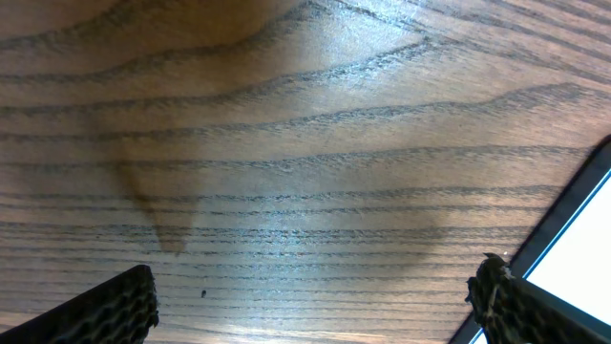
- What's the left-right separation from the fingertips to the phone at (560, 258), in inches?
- Something like 4.1 inches right.
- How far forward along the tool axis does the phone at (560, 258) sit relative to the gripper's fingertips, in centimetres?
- Estimated 2.6 centimetres.
